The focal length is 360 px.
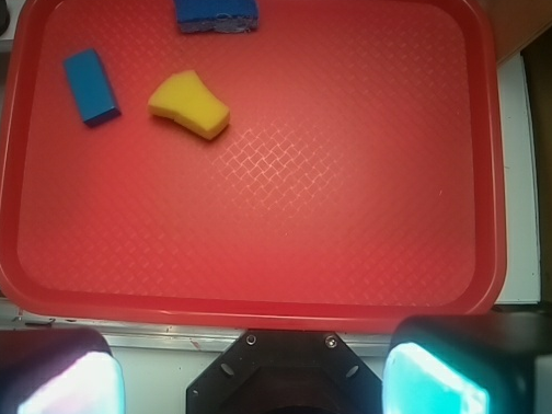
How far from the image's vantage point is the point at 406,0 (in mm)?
324

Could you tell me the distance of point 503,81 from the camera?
0.320 meters

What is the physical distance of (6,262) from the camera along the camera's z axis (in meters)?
0.261

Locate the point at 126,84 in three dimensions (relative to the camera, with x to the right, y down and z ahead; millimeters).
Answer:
(-126, -104, 296)

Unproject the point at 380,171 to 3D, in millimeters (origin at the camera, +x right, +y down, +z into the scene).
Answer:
(85, -29, 302)

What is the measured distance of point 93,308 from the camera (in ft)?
0.861

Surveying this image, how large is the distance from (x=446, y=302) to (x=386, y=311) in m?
0.051

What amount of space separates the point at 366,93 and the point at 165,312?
240mm

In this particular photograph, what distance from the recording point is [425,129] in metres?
0.310

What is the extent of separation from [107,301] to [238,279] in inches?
4.07

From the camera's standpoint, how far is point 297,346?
26.0 cm

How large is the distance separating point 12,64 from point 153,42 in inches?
4.79

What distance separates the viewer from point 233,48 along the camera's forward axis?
30.6 cm

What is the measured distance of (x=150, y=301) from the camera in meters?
0.272

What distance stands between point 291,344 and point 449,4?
320mm

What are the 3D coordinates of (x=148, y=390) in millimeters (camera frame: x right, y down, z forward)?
(-99, 144, 268)

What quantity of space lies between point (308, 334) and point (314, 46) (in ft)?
0.774

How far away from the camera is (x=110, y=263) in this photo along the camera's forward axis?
277mm
